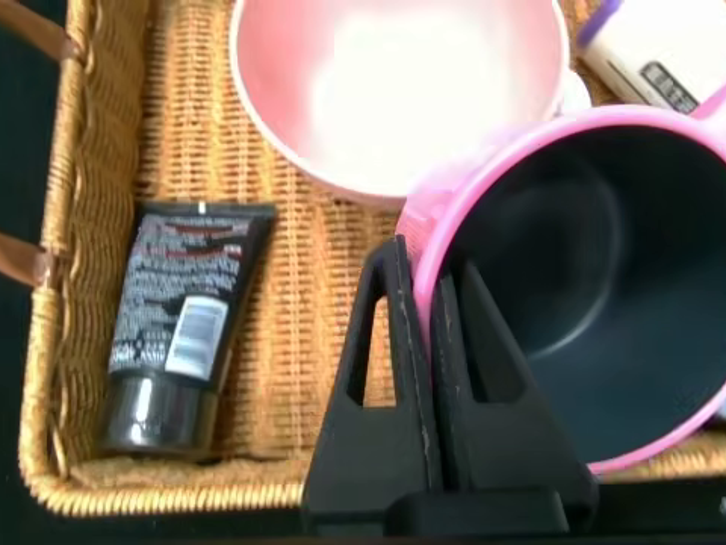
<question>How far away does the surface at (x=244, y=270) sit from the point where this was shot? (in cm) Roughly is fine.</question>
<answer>approximately 25 centimeters</answer>
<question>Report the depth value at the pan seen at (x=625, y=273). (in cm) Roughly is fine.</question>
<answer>approximately 13 centimeters</answer>
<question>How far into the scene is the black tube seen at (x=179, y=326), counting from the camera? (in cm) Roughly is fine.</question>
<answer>approximately 22 centimeters</answer>
